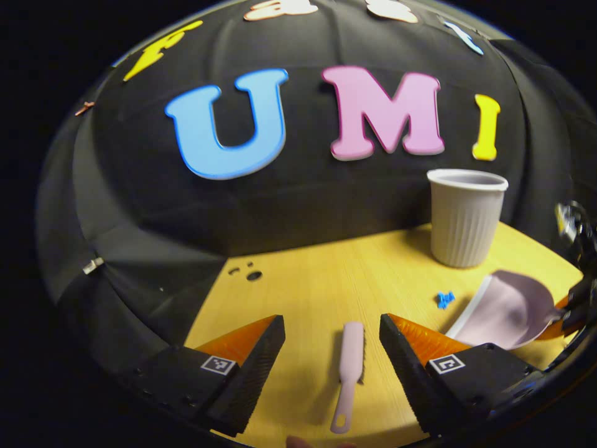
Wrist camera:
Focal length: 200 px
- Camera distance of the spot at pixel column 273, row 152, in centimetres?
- 49.8 cm
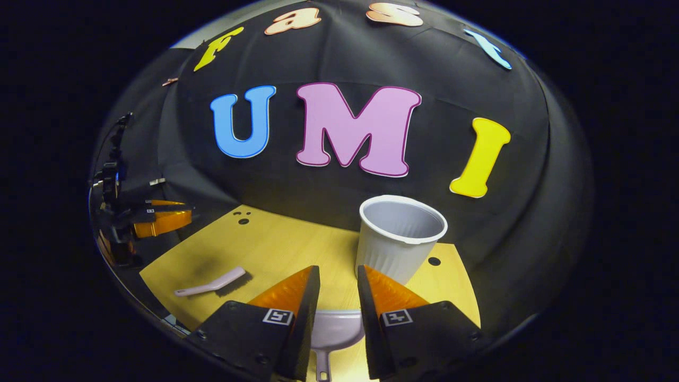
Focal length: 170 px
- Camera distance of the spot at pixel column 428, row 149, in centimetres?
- 44.3 cm
